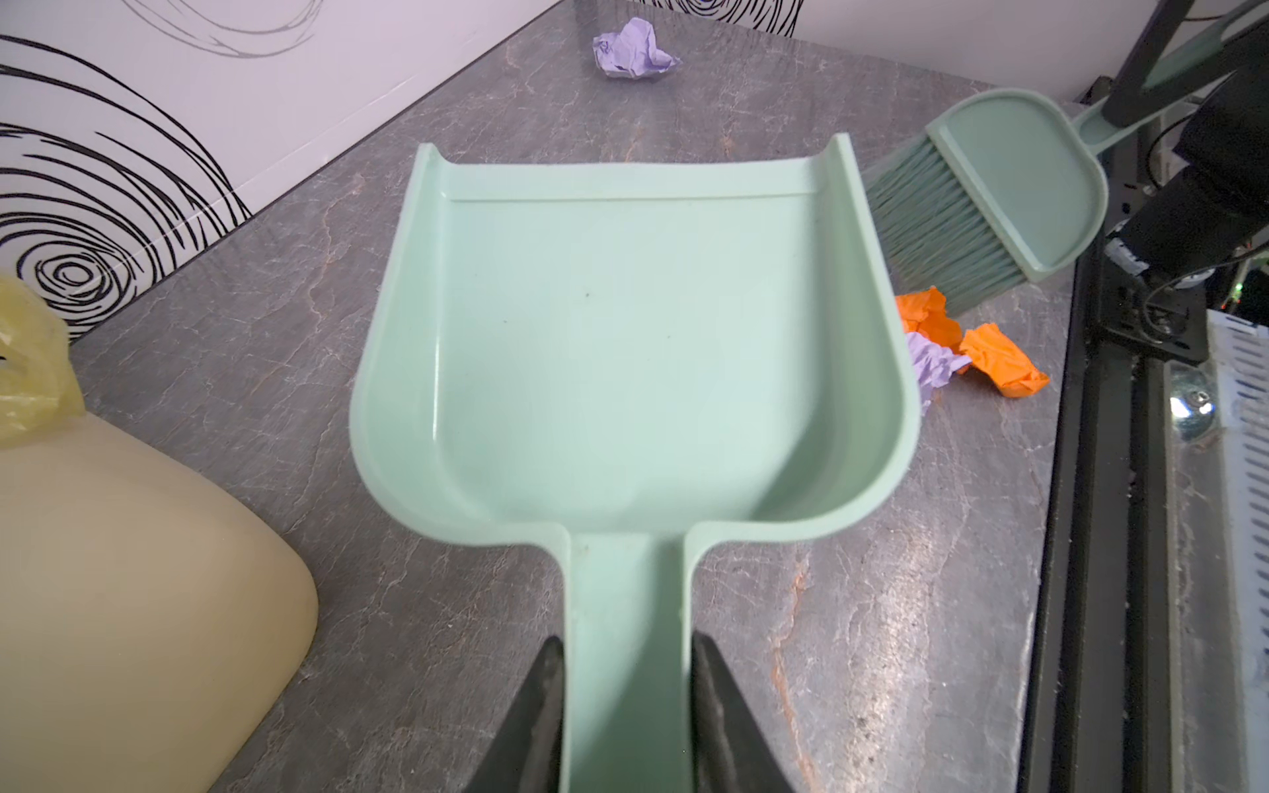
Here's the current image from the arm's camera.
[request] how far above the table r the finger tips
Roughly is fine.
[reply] about 18 cm
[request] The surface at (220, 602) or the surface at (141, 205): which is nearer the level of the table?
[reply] the surface at (141, 205)
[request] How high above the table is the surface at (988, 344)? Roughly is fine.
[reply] about 2 cm
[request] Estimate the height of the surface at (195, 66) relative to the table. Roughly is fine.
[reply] about 9 cm
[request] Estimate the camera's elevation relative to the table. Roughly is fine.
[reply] about 28 cm
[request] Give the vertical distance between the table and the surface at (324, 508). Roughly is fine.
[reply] about 0 cm
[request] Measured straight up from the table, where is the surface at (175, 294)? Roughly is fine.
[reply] about 0 cm
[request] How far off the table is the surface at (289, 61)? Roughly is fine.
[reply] about 7 cm
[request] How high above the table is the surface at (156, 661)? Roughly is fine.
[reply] about 9 cm
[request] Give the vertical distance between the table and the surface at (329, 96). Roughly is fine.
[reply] about 3 cm
